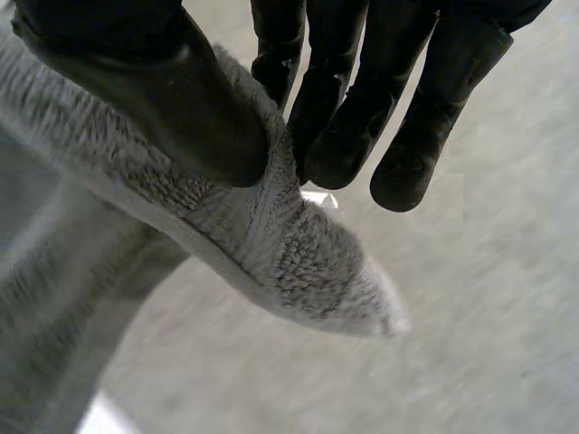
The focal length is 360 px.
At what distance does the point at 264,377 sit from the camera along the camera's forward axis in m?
0.553

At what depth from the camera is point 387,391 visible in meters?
0.534

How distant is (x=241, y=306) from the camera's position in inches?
22.66

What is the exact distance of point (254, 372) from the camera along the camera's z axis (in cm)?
55.5

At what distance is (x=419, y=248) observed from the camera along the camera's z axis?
57.0 centimetres

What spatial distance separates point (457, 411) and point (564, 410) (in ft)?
0.487

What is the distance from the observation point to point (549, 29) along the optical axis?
2.045ft

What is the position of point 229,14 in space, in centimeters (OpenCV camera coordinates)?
(-10.9, -38.2, 68.0)

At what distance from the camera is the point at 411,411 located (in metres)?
0.526

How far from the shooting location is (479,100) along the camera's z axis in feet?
1.996

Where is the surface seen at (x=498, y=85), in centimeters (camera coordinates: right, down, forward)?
(36.6, -22.3, 61.1)

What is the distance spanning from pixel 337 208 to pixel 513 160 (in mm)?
303

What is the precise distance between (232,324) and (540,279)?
486mm

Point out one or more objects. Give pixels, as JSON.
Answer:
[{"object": "towel", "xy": [298, 263]}]

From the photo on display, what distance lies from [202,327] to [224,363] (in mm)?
67
